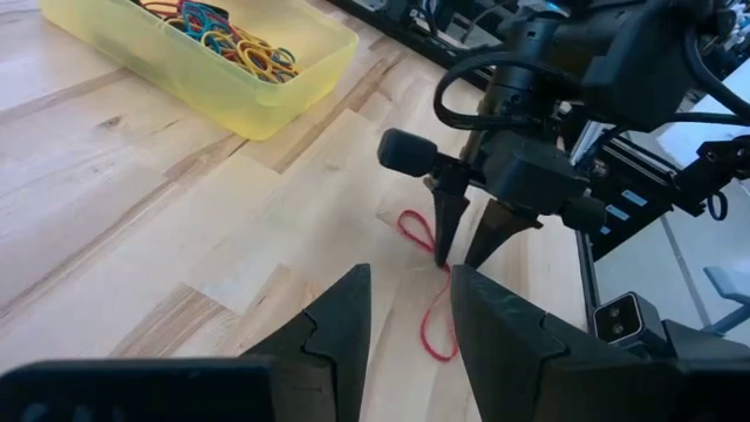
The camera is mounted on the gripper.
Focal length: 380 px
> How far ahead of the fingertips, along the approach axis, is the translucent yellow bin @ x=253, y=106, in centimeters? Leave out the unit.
23
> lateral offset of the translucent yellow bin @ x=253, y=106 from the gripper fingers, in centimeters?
left 11
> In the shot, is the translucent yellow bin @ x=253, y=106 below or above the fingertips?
above
